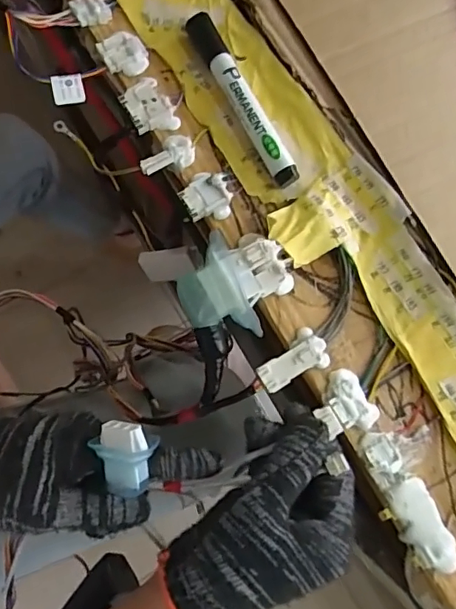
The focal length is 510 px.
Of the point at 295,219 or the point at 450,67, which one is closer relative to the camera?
the point at 295,219

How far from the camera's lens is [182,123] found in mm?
332

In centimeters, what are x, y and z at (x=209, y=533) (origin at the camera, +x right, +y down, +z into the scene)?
(-1.1, 11.9, 28.1)

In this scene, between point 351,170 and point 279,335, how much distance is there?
0.382 ft

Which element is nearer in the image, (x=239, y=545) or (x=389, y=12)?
(x=239, y=545)

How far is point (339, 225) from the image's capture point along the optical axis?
12.82 inches

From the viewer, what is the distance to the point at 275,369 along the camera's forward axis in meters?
0.31

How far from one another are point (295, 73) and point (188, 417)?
0.24m

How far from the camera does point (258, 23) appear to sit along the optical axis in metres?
0.34

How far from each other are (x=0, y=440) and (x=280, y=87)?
29.2cm

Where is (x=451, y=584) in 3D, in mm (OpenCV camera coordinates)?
(122, 153, 314)

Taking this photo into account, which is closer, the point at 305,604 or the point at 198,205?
the point at 198,205

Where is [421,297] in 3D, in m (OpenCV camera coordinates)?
(0.117, -0.006, 0.326)

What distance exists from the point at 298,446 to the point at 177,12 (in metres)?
0.30

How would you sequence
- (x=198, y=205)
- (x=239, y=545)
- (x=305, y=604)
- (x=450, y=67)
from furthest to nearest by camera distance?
(x=305, y=604), (x=450, y=67), (x=198, y=205), (x=239, y=545)

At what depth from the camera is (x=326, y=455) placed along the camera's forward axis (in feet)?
0.99

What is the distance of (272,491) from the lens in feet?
0.93

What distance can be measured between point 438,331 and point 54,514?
0.25m

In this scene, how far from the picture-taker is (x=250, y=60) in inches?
13.52

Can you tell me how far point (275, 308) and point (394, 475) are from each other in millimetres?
116

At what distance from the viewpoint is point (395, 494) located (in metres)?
0.31

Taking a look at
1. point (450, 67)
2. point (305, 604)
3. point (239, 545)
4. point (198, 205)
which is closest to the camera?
point (239, 545)

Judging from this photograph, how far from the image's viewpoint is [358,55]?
342 millimetres
